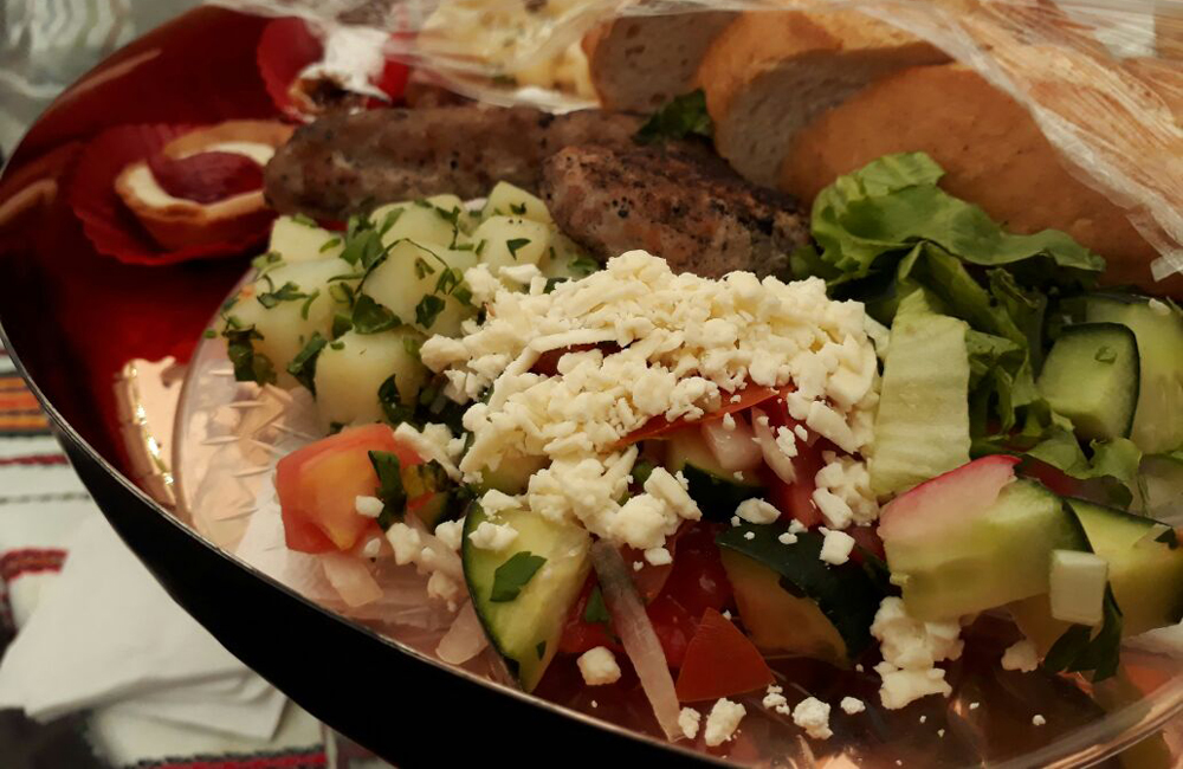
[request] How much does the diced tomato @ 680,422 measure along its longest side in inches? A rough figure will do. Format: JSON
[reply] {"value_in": 1}
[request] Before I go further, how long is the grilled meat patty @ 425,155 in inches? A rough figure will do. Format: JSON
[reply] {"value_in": 3}
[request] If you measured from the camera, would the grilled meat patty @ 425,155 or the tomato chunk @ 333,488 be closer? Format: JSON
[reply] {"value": "tomato chunk"}
